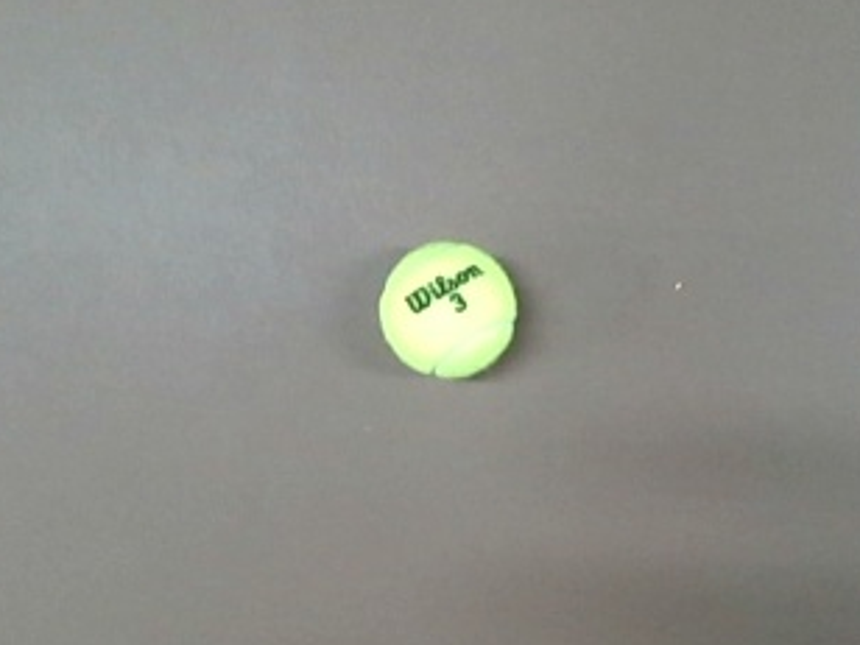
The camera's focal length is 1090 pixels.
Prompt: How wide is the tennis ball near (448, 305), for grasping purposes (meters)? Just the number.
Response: 0.066

